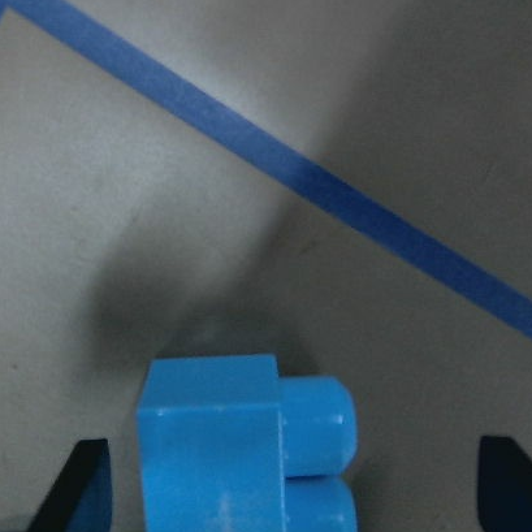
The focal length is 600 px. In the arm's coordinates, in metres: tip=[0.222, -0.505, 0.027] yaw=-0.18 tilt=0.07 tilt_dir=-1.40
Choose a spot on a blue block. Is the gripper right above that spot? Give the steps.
Blue block: pixel (245, 446)
Going straight down, the gripper lands at: (296, 441)
Offset right in the image ≈ -0.014 m
Offset up in the image ≈ 0.004 m
Image right, in the arm's axes = (cos(yaw), sin(yaw)) = (cos(-0.18), sin(-0.18)) = (0.984, -0.179)
Image up, in the arm's axes = (-sin(yaw), cos(yaw)) = (0.179, 0.984)
Move = offset right × image right + offset up × image up = -0.014 × (0.984, -0.179) + 0.004 × (0.179, 0.984) = (-0.013, 0.006) m
New position = tip + move = (0.222, -0.505) + (-0.013, 0.006) = (0.209, -0.499) m
Length of the move = √((-0.013)² + 0.006²) = 0.014 m
Lined up (within 0.02 m)? 0.014 < 0.02, so yes
